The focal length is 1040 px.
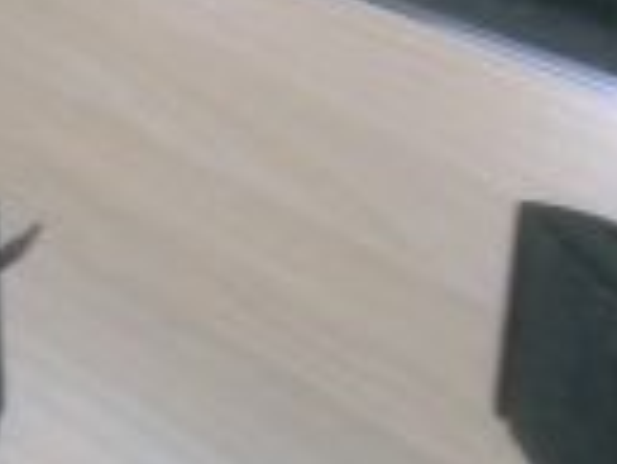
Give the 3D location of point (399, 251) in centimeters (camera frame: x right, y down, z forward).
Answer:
(3.2, 0.7, 39.5)

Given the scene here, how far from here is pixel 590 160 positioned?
42.1cm

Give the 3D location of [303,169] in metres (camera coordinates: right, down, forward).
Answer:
(-0.003, -0.025, 0.419)

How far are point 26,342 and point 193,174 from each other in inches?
3.85

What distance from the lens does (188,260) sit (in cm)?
39.3

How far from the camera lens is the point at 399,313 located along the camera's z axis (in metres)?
0.378

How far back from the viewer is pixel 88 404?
13.98 inches

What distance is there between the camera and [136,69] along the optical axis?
1.499ft

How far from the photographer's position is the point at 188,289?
38.5 cm

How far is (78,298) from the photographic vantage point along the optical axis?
38.2cm

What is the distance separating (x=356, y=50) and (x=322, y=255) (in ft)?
0.370

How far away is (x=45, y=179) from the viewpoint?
418 mm

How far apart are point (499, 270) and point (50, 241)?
0.169m

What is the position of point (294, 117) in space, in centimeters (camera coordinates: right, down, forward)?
(-0.7, -4.8, 43.8)

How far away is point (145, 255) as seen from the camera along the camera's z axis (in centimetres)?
39.4

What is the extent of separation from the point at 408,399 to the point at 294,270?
0.216 feet

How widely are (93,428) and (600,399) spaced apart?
28.4 cm

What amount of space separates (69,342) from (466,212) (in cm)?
15.7
